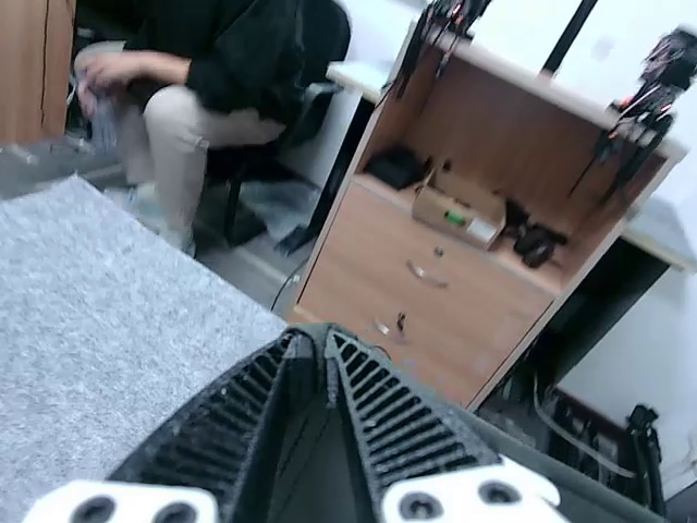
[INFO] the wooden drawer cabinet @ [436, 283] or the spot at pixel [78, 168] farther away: The spot at pixel [78, 168].
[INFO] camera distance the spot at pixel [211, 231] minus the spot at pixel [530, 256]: 631 millimeters.
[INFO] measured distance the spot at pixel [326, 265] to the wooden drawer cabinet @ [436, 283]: 267 millimeters.
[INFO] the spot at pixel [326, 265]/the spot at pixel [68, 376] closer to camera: The spot at pixel [68, 376].
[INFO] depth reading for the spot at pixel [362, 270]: 1156 millimeters.
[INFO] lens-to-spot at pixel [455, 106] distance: 1170 millimeters.
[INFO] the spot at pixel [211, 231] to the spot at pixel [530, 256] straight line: 1040 millimeters.
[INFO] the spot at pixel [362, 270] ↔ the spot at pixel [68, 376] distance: 833 millimeters.
